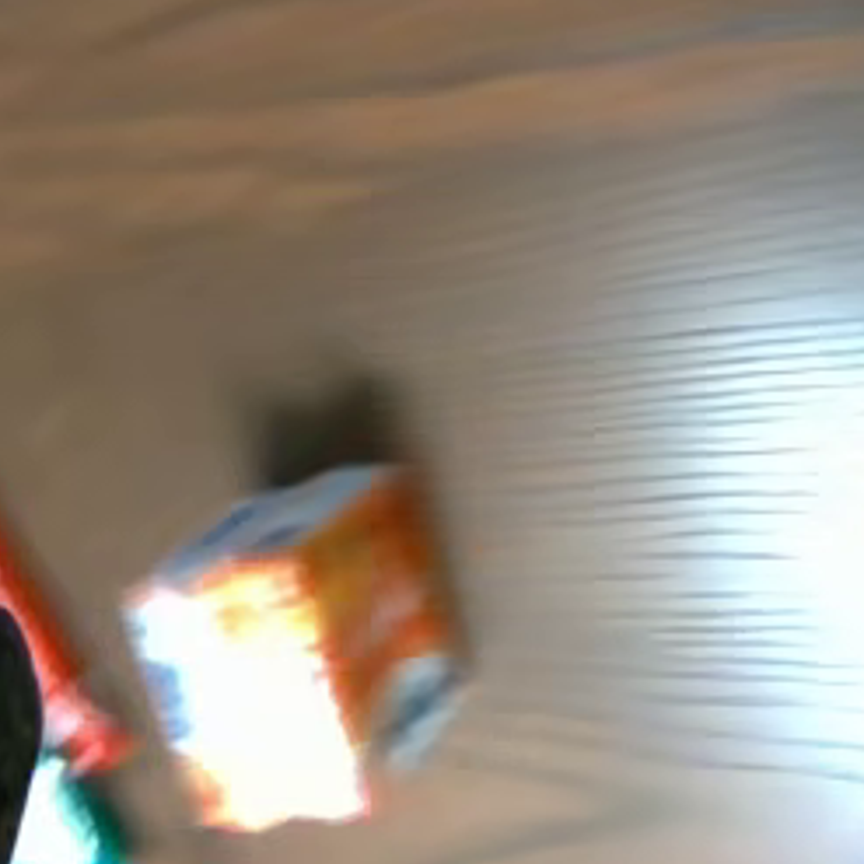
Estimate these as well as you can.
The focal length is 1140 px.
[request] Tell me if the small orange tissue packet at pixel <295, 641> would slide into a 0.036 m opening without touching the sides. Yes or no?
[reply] No
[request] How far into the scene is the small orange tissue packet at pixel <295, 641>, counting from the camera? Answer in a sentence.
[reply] I'd say 0.266 m.
